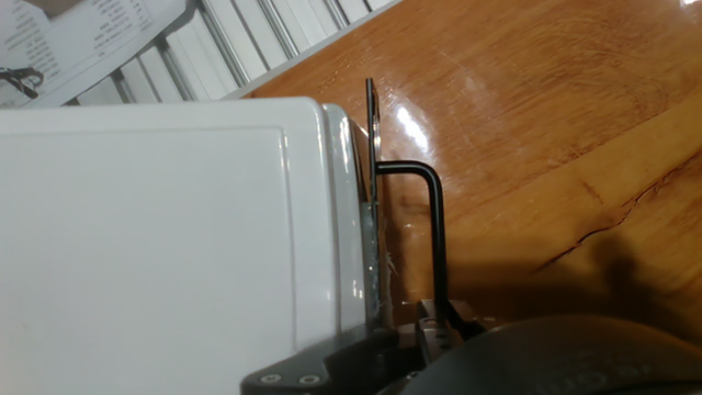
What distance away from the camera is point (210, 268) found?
0.603ft

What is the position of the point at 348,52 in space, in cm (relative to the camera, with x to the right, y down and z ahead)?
(-0.7, -11.3, 38.1)

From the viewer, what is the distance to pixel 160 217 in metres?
0.186

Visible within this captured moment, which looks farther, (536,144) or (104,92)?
(104,92)

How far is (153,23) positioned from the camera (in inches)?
15.68

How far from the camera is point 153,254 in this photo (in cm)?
18.6

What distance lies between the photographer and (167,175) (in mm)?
186

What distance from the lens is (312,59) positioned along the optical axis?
1.263 feet

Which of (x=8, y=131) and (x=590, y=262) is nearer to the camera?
(x=8, y=131)

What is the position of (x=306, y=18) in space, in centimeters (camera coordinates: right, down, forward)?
(-4.0, -14.1, 38.7)

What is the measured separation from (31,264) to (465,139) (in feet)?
0.925

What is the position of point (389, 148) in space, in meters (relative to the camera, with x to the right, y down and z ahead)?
(0.025, -0.039, 0.378)

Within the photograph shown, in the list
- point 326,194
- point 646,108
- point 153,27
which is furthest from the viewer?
point 153,27

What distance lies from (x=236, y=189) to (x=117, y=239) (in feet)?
0.163

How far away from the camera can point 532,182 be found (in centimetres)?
36.5

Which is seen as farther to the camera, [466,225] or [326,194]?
[466,225]

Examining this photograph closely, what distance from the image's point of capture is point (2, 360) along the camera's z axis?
0.193 meters

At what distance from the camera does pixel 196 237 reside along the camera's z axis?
0.184 m

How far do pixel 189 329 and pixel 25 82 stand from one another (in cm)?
33.9

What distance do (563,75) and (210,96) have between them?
0.270m

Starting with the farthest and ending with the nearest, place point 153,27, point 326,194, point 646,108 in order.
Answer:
point 153,27
point 646,108
point 326,194

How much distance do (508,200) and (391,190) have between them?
8.7 centimetres

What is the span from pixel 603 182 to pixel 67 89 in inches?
16.68
